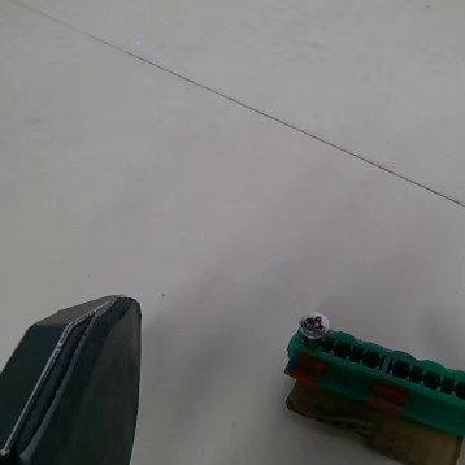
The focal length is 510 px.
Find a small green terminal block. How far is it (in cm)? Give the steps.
Pixel: (402, 386)
Endpoints: (384, 413), (403, 353)
Size in the image = sqrt((403 - 384)**2 + (413 - 353)**2) = 63 px
Physical size ~ 1.4 cm
Distance = focal length * physical size / size in the image = 510 * 1.4 / 63 = 11.3 cm
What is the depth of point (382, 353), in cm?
11.5
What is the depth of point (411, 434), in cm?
11.5
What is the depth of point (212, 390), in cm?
12.6
